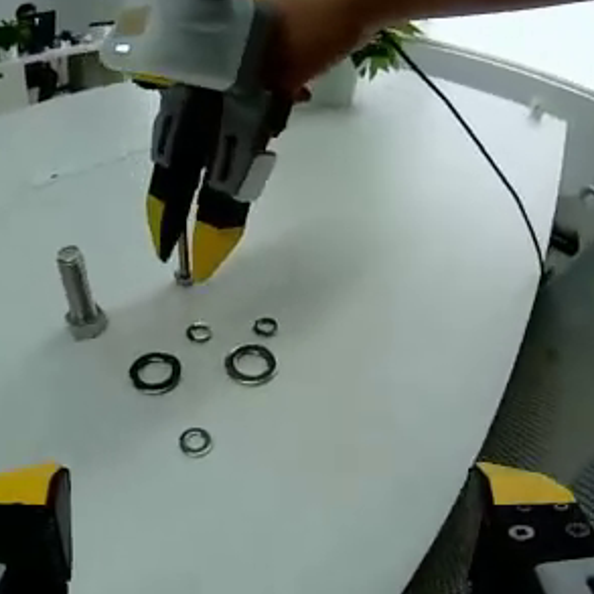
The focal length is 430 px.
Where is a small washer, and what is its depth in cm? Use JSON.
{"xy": [240, 353], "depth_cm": 28.9}
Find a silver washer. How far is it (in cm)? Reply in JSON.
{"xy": [195, 440], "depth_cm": 23.2}
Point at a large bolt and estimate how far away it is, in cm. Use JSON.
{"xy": [86, 319], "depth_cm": 29.0}
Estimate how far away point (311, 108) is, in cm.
91.3
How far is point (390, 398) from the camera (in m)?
0.263
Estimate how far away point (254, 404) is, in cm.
25.6
